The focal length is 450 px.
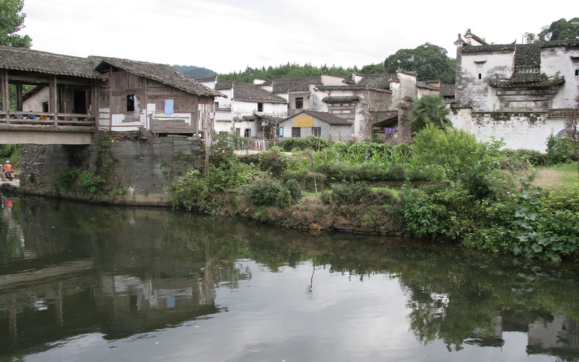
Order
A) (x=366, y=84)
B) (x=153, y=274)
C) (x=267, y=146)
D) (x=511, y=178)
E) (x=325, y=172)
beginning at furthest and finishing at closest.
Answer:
1. (x=366, y=84)
2. (x=267, y=146)
3. (x=325, y=172)
4. (x=511, y=178)
5. (x=153, y=274)

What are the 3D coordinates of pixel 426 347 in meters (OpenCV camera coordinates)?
(2.12, 2.57, 6.95)

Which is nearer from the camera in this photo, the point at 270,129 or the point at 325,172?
the point at 325,172

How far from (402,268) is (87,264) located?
767cm

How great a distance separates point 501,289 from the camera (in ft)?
30.8

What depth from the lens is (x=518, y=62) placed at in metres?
26.0

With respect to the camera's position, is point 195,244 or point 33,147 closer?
point 195,244

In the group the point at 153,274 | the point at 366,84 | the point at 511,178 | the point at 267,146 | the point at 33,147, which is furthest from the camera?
the point at 366,84

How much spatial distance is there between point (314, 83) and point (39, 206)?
93.2 ft

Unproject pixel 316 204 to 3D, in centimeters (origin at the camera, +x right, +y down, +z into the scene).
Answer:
(88, 77, 1456)

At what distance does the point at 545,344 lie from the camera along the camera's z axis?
7.14 metres

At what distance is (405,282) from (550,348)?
129 inches

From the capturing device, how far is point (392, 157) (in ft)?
57.3

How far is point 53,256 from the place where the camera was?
37.9ft

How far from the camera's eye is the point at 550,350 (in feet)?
22.8

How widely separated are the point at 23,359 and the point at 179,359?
2249mm

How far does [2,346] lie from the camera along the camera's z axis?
6770mm

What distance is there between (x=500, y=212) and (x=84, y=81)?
56.9 ft

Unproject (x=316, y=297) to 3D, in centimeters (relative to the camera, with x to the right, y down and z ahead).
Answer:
(53, 233, 900)

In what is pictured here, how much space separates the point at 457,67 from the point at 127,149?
62.3ft

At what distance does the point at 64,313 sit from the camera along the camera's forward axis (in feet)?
26.3

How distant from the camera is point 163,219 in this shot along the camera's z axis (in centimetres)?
1651
